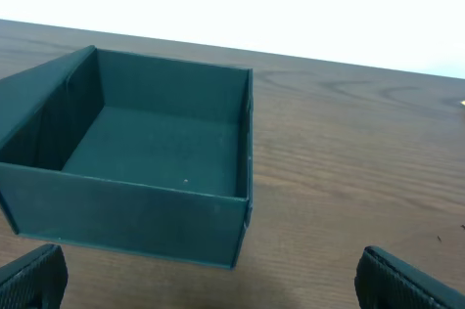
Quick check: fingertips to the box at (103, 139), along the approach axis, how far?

About 25 cm.

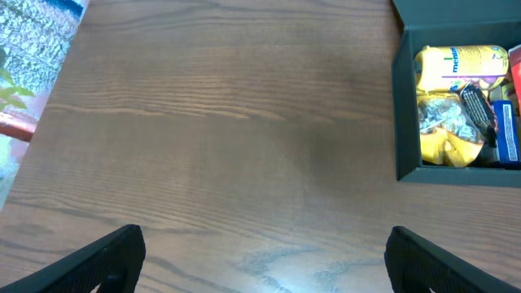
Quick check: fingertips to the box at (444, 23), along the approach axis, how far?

About 29 cm.

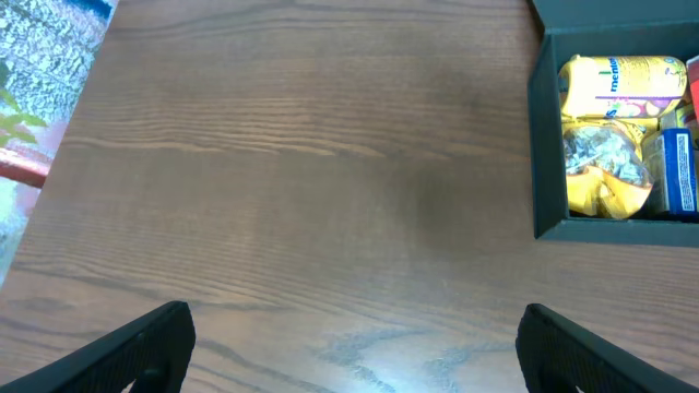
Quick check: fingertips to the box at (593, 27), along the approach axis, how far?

About 28 cm.

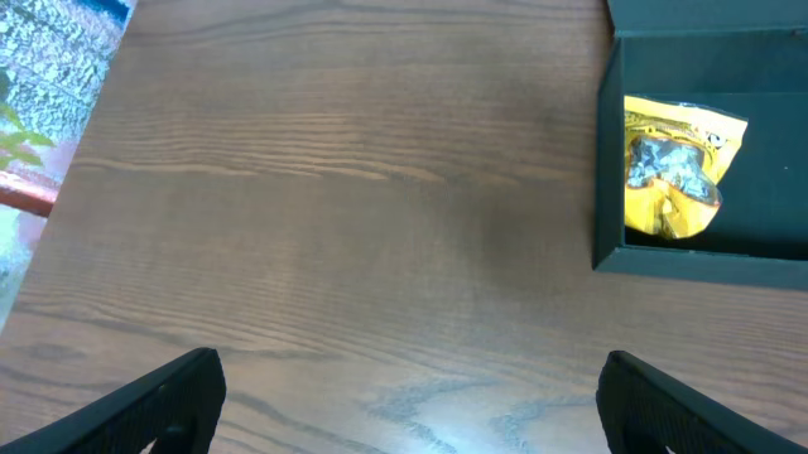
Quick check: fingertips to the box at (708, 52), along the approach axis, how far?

About 29 cm.

